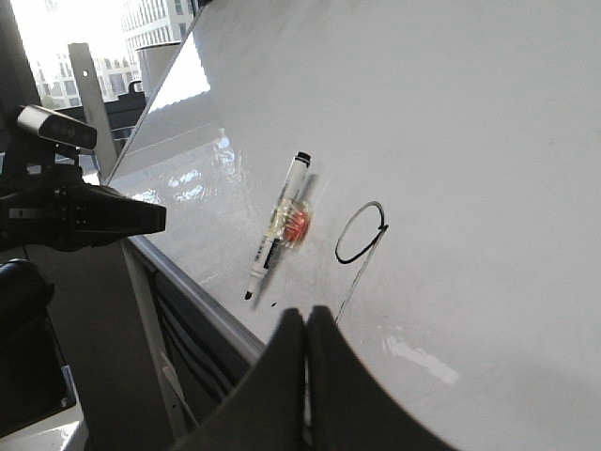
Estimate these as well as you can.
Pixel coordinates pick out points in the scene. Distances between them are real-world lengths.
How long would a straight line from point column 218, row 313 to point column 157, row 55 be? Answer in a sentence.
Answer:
The real-world distance between point column 218, row 313 and point column 157, row 55 is approximately 98.3 centimetres.
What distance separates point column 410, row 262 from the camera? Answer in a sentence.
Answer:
The estimated depth of point column 410, row 262 from the camera is 30.5 centimetres.
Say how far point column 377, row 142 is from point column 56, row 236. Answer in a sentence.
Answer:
The real-world distance between point column 377, row 142 and point column 56, row 236 is approximately 27.0 centimetres.
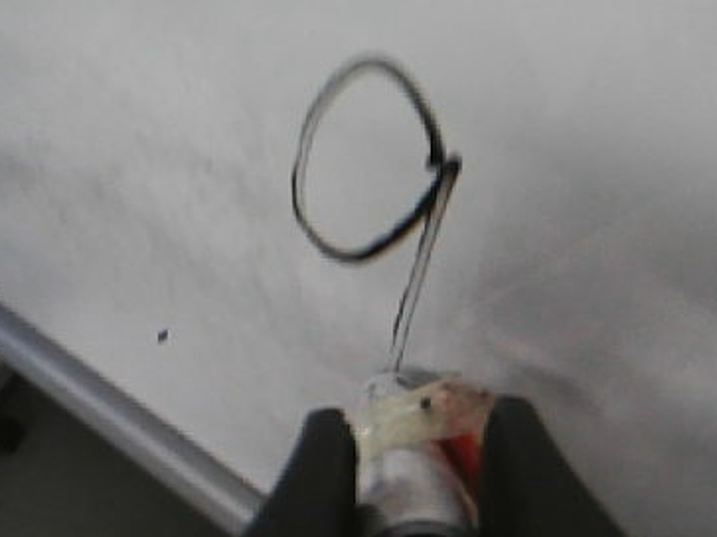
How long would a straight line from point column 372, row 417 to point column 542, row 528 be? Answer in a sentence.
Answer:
The real-world distance between point column 372, row 417 and point column 542, row 528 is approximately 3.3 centimetres.
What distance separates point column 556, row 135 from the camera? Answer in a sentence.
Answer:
The estimated depth of point column 556, row 135 from the camera is 17.8 centimetres.
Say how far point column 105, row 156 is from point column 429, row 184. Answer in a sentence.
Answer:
The real-world distance between point column 105, row 156 and point column 429, row 184 is approximately 10.6 centimetres.
